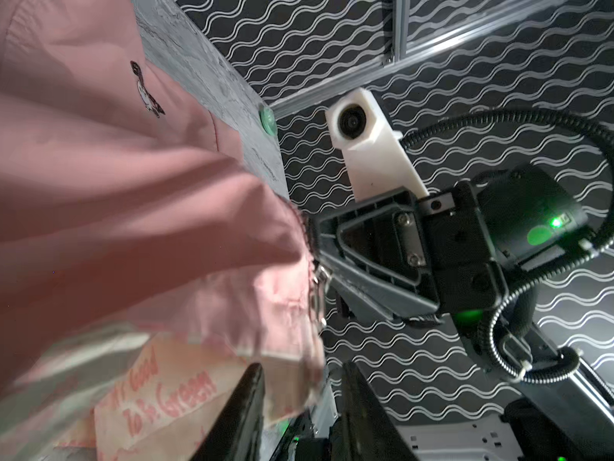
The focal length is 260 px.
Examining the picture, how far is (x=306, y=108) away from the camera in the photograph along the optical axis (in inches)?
32.06

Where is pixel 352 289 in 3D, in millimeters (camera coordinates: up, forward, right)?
(-27, 132, 23)

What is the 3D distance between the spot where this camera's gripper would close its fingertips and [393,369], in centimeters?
70.1

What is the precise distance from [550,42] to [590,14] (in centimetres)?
8.9

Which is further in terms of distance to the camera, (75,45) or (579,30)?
(579,30)

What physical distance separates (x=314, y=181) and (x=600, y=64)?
715 mm

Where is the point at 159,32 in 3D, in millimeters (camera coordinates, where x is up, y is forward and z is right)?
(275, 367, -220)

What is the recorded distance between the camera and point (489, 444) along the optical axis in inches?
13.32

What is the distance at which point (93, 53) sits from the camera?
0.21 metres

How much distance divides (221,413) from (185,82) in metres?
0.46

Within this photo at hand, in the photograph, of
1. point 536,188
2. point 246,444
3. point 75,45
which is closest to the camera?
point 246,444

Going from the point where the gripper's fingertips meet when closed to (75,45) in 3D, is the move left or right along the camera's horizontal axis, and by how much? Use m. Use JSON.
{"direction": "left", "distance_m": 0.184}

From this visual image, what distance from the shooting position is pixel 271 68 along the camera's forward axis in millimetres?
666

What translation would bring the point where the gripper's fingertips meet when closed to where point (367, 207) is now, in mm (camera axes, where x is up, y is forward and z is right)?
(60, 45, 35)

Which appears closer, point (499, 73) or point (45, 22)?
point (45, 22)

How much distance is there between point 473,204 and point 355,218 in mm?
66

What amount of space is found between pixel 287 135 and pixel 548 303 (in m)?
0.79

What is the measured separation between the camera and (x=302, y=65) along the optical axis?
680mm

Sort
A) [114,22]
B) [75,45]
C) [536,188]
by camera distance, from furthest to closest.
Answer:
1. [114,22]
2. [75,45]
3. [536,188]

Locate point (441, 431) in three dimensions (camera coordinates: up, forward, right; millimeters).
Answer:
(-267, 377, 193)

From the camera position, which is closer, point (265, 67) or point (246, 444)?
point (246, 444)

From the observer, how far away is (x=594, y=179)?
0.57 m

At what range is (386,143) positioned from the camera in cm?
16.9

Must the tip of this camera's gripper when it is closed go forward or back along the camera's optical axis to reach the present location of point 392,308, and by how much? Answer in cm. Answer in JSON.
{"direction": "forward", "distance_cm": 4.7}

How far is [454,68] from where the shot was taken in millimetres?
677

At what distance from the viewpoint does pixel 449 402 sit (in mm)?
642

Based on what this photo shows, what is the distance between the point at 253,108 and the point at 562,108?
0.74 m
